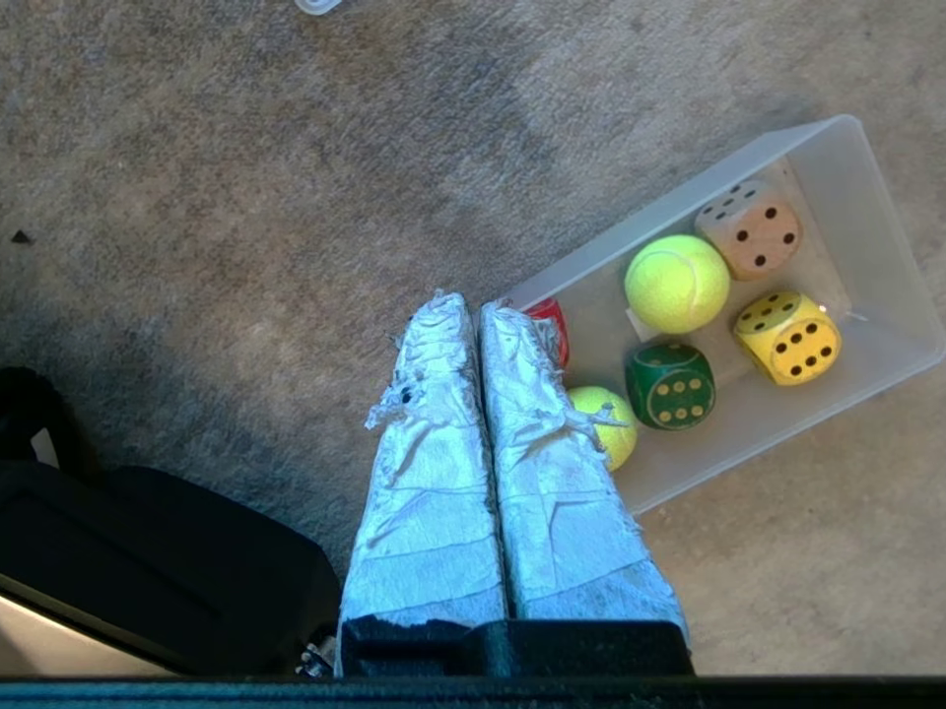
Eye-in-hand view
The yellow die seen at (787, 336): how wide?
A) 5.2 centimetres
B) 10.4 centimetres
A) 5.2 centimetres
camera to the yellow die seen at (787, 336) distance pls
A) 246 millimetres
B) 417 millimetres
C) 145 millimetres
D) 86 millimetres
B) 417 millimetres
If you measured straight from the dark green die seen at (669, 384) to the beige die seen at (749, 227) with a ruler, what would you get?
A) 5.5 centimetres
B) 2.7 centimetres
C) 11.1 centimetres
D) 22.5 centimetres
C) 11.1 centimetres
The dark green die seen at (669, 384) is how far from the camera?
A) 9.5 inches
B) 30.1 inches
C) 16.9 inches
C) 16.9 inches
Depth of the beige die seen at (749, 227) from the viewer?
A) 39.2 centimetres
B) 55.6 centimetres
A) 39.2 centimetres
